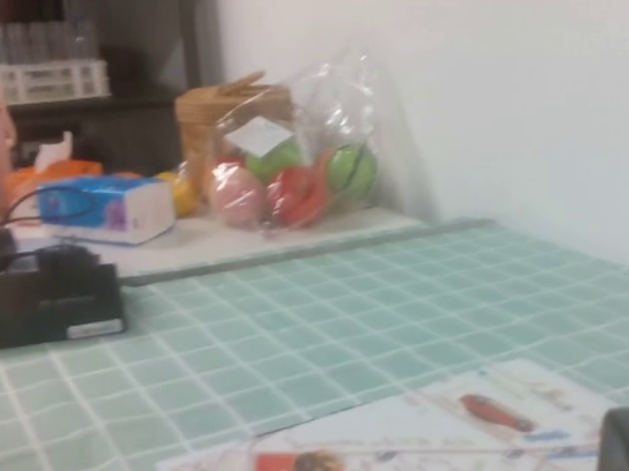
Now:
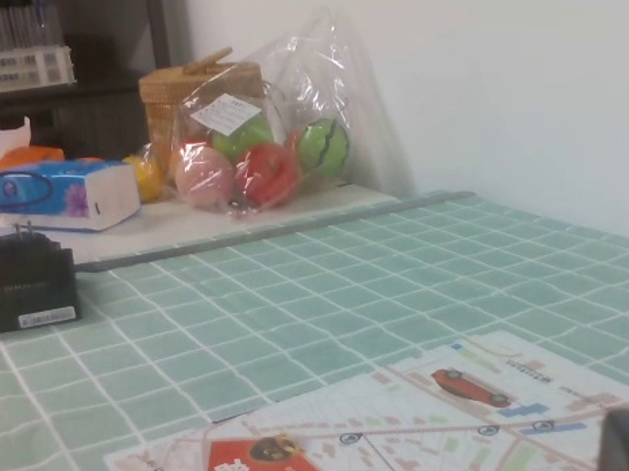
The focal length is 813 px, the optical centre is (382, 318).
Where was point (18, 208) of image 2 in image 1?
[59, 220]
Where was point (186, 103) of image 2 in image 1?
[221, 124]
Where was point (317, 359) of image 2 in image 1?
[350, 379]
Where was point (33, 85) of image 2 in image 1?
[68, 97]
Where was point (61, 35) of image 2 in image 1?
[97, 49]
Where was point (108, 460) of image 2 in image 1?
[161, 467]
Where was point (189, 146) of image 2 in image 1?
[223, 166]
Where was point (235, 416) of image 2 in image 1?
[277, 430]
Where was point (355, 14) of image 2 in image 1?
[387, 44]
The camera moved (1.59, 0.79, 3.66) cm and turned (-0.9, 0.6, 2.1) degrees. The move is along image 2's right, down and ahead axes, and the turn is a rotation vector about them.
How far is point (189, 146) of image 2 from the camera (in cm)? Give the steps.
Same point in image 1: (223, 166)
Lens distortion: small
Without the rotation = (223, 166) rotated by (0.9, -0.6, -2.1) degrees = (208, 159)
Disparity in x = 208 - 189 = 19 px
Pixels from centre = 208 - 382 = -174 px
Depth = (focal length * move right - pixels from centre * move ahead) / disparity = (813 * 1.59 - (-174) * 3.66) / 19 = (1292.67 - (-636.84)) / 19 = 1929.51 / 19 = 101.6 cm
